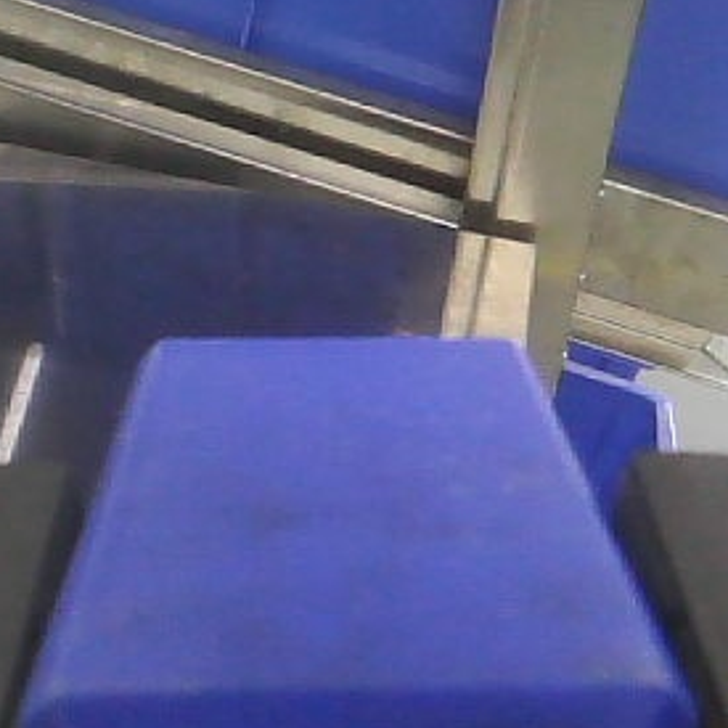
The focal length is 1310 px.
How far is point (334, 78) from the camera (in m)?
0.69
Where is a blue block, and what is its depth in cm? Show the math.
Pixel: (353, 636)
Opposite edges: (62, 603), (641, 603)
Size in the image = 641 − 62 = 579 px
True size ≈ 3.8 cm
Distance from the camera = focal length × true size ÷ size in the image = 1310 × 3.8 ÷ 579 = 8.6 cm
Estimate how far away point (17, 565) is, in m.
0.10
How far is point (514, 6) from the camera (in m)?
0.59
